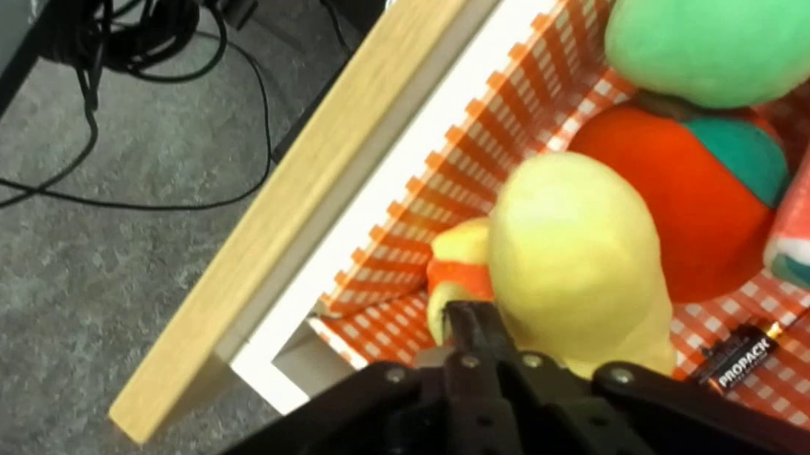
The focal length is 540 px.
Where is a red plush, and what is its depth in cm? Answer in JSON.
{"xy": [675, 207], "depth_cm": 19.2}
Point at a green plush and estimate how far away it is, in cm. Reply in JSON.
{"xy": [720, 52], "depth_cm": 16.7}
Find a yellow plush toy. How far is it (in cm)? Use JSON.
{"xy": [572, 260], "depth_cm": 15.3}
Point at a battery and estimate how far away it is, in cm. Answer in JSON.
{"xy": [741, 362], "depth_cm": 25.5}
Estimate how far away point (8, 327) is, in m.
1.283
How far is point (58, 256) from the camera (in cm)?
122.4
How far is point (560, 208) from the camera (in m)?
0.154
